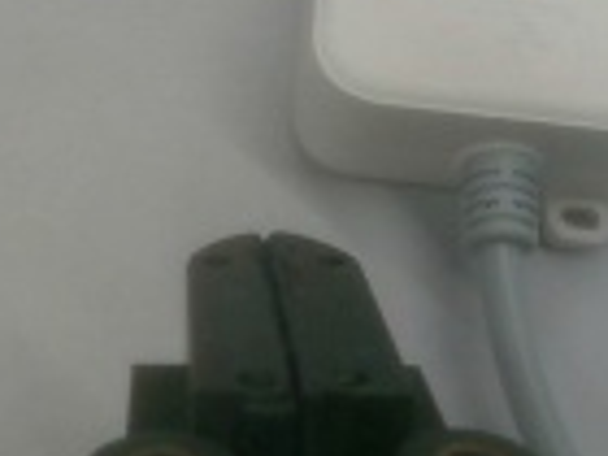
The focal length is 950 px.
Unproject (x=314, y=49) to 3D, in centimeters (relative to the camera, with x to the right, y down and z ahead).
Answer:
(0.1, -2.9, 15.7)

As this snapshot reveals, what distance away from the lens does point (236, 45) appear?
18.9cm

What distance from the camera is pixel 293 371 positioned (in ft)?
0.285

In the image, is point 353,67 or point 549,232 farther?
point 549,232

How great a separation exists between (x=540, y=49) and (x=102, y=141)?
79 millimetres

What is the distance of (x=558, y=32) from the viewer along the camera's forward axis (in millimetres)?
164

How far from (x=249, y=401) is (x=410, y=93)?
8.6 centimetres

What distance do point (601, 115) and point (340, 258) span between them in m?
0.065

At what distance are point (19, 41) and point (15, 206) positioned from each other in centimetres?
3.6

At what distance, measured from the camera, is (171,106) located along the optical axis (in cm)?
18.2

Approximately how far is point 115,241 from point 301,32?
5.0 cm

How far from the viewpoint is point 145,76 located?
183 mm

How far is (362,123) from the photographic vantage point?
0.527ft

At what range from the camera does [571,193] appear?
175 mm

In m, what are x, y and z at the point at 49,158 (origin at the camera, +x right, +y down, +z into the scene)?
(-0.048, -0.013, 0.174)

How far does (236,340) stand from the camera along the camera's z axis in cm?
9.0

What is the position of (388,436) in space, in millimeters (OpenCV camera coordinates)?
(7, 18, 83)

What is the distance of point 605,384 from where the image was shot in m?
0.173

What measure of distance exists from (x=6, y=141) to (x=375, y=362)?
0.110m
